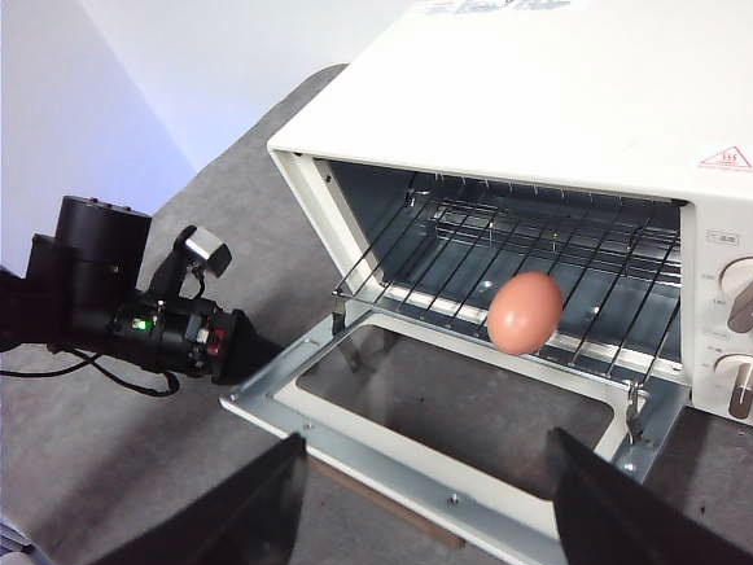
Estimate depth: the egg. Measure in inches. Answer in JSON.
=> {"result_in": 14.4}
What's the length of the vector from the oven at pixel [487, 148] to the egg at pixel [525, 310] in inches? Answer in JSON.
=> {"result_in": 4.0}
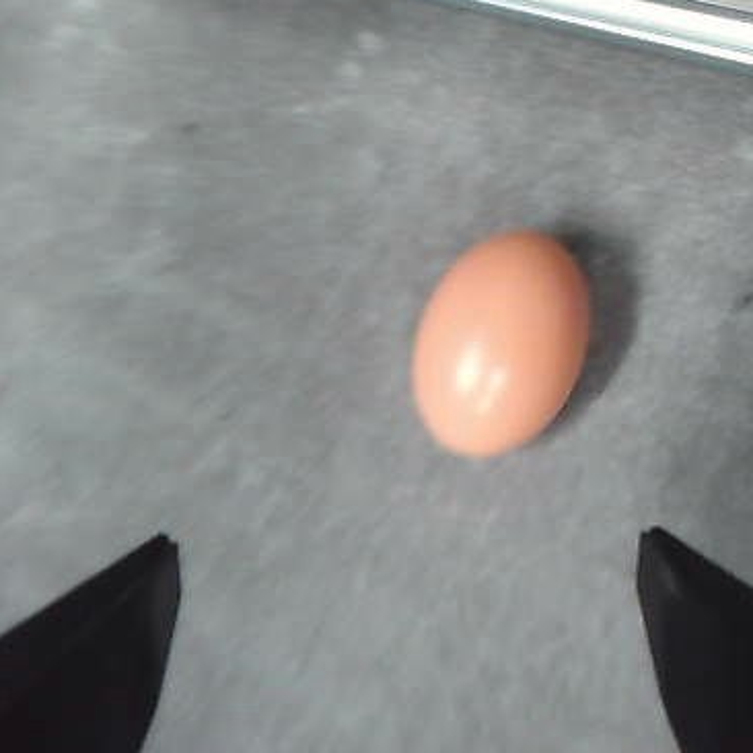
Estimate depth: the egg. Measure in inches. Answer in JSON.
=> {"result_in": 8.9}
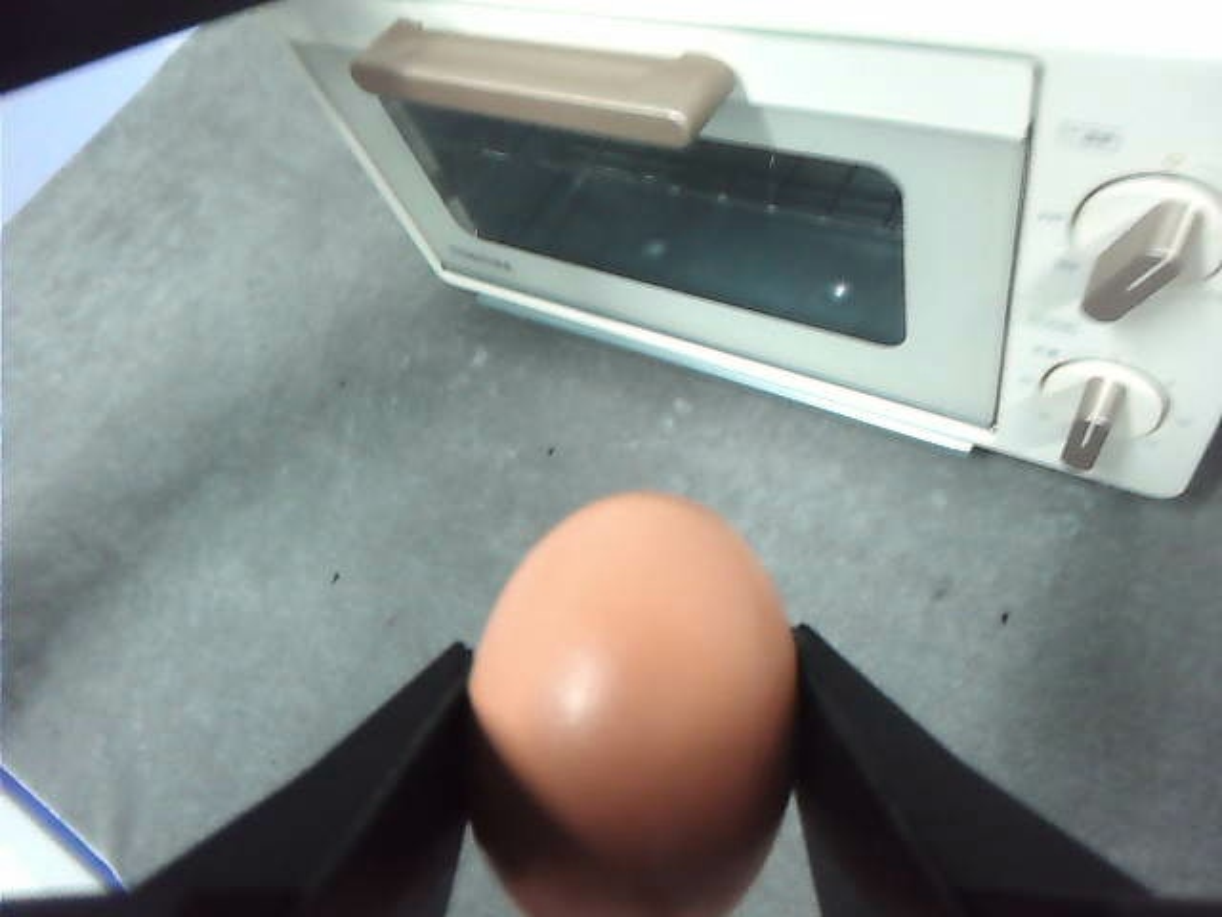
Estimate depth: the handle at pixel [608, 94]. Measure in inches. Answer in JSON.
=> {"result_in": 9.9}
